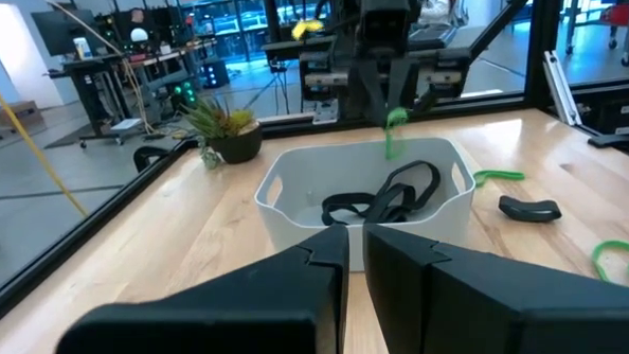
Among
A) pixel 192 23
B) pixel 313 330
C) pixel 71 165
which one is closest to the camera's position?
pixel 313 330

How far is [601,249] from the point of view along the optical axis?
0.301 m

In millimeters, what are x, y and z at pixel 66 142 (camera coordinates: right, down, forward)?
(-2793, -387, 3858)

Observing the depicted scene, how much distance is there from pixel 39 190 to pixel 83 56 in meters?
1.476

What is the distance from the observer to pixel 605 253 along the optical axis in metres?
0.297

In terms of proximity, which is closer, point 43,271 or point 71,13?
point 43,271

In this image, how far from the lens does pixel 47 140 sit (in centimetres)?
393.8

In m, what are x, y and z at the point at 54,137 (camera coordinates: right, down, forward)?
(-3.013, -0.460, 3.974)

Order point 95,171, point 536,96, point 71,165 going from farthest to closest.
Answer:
point 71,165 > point 95,171 > point 536,96

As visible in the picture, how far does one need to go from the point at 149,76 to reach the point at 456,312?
14.995 ft

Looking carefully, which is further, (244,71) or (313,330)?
(244,71)

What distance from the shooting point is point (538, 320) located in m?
0.041

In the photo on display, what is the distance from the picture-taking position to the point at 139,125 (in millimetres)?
3783

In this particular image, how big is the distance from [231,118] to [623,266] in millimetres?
552

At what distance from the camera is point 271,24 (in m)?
1.252

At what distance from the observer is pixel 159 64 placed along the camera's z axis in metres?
4.048

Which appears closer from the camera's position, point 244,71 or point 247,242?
point 247,242

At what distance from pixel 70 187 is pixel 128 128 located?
3.349ft

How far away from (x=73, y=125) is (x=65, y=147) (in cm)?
36.5

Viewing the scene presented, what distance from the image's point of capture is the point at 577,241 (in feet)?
1.035

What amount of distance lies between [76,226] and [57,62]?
4668 millimetres

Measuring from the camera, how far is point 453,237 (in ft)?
0.972

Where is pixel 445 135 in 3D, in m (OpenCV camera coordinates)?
(0.230, -0.074, 0.599)
